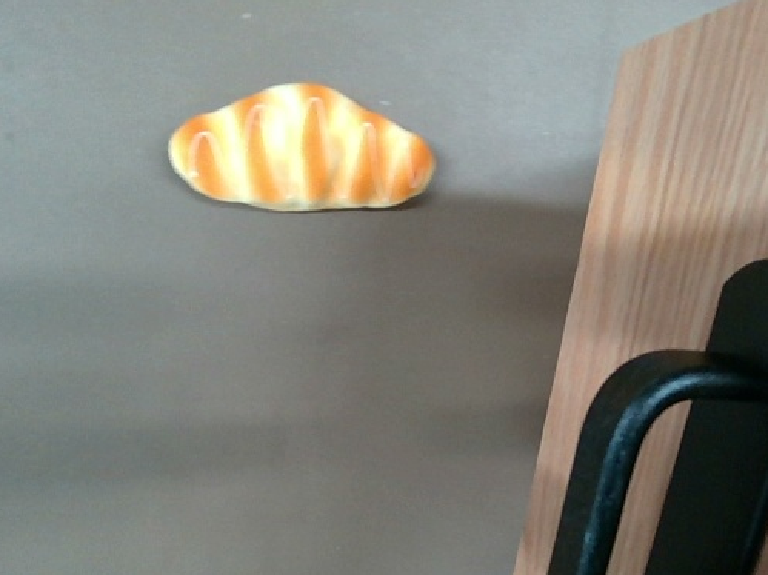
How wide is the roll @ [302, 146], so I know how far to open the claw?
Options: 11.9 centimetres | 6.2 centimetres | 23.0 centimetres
6.2 centimetres
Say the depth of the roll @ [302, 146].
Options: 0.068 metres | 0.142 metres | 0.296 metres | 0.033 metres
0.296 metres
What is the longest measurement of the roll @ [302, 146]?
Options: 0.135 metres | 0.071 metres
0.135 metres
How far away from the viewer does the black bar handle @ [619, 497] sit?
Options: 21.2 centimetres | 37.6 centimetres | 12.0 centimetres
12.0 centimetres
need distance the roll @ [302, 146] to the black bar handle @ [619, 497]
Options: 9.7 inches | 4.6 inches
9.7 inches
